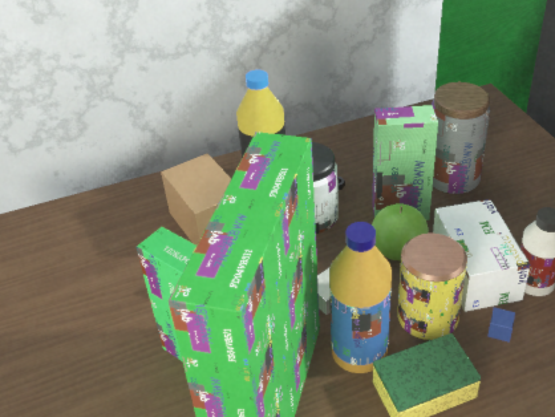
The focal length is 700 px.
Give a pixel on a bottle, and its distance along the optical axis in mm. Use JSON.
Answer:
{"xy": [360, 300], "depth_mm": 717}

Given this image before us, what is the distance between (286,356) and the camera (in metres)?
0.683

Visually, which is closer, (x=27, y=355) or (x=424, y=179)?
(x=27, y=355)

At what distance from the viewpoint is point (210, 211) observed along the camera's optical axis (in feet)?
2.999

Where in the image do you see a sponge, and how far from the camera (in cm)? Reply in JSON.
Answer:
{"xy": [425, 380], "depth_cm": 74.3}

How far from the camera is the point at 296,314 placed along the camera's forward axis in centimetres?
70.5

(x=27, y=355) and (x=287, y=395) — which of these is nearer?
(x=287, y=395)

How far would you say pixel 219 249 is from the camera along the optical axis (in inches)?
21.98

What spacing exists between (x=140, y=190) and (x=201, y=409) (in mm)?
510

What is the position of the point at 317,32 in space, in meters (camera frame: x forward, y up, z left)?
(1.272, 0.326, -0.075)

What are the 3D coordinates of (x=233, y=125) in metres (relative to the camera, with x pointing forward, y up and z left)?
(1.340, 0.159, 0.084)

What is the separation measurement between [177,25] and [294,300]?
65.5cm

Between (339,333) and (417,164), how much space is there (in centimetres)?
26.3

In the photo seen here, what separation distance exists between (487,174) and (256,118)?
1.206 ft

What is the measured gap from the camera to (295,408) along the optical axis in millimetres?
766

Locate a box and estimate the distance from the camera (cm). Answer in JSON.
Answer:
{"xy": [404, 157], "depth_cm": 89.6}

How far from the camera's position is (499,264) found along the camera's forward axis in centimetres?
81.5

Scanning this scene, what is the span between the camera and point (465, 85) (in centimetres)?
95.3

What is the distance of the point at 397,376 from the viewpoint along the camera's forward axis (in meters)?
0.749
